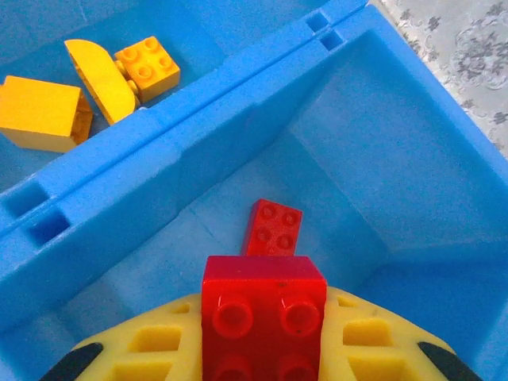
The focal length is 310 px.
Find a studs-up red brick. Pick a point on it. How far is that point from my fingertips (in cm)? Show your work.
Where the fingertips would meet: at (258, 308), depth: about 9.3 cm
Studs-up red brick: at (263, 302), depth: about 7.2 cm
Ahead = object depth - fingertip depth = 7.2 - 9.3 = -2.1 cm
Right of the fingertips: about 0.1 cm
Down from the fingertips: about -1.0 cm
Distance = sqrt(ahead^2 + right^2 + down^2) = sqrt((-2.1)^2 + 0.1^2 + (-1.0)^2) = 2.3 cm
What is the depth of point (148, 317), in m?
0.074
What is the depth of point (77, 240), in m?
0.104
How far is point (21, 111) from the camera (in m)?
0.170
